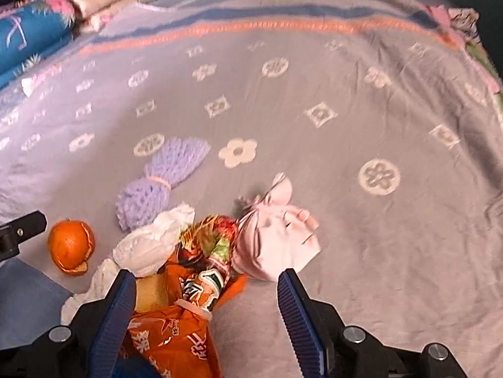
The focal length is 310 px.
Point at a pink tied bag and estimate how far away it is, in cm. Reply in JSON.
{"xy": [273, 240], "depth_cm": 20.2}
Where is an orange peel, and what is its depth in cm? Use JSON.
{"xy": [71, 244], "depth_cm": 27.1}
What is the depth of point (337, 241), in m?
0.235
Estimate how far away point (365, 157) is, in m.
0.286
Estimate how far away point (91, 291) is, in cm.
23.1
